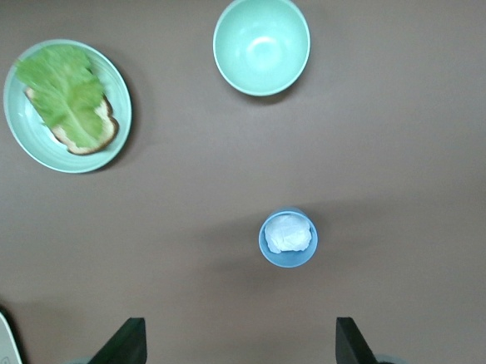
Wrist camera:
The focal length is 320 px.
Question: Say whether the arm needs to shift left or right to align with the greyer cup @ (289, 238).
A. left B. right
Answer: B. right

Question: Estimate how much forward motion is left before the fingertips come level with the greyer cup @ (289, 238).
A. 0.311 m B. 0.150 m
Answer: A. 0.311 m

